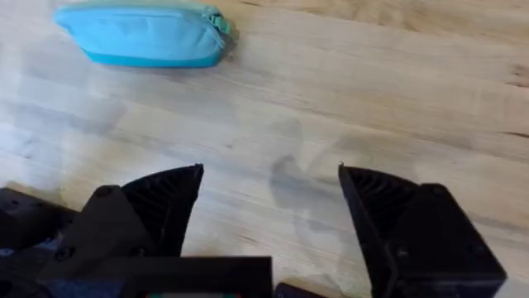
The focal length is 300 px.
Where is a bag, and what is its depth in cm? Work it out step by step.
Pixel: (141, 35)
Edge pixels: (69, 33), (234, 33)
Apparent span = 234 - 69 = 165 px
Actual span ≈ 22.6 cm
Distance from the camera = focal length × actual span / apparent span = 300 × 22.6 / 165 = 41.1 cm
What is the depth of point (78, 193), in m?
0.494
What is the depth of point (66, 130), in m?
0.498
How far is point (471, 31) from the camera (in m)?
0.387
